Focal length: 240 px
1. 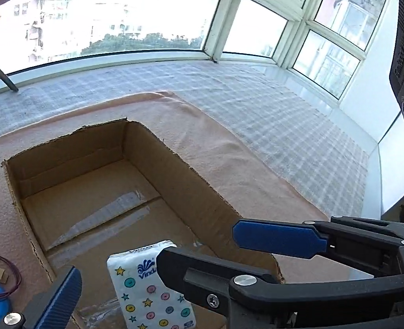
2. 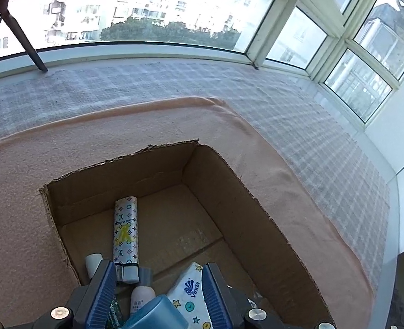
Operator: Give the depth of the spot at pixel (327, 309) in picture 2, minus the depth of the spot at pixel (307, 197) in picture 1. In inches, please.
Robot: -9.8 in.
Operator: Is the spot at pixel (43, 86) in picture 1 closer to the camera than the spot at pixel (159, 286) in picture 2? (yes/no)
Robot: No.
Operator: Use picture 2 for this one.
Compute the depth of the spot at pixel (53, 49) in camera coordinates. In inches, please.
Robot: About 14.8 in.
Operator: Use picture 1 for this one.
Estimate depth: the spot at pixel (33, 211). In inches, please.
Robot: About 8.5 in.
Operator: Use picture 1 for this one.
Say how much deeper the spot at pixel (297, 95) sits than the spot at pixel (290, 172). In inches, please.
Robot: About 20.2 in.
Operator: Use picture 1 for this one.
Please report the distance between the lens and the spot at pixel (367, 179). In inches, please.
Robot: About 25.4 in.
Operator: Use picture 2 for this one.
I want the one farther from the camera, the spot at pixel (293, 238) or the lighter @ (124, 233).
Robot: The spot at pixel (293, 238).
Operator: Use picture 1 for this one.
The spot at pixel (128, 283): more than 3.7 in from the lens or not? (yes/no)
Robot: Yes.
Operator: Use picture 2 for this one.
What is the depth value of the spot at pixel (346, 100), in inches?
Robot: About 51.0 in.
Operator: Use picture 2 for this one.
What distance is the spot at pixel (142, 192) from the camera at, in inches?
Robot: About 9.5 in.
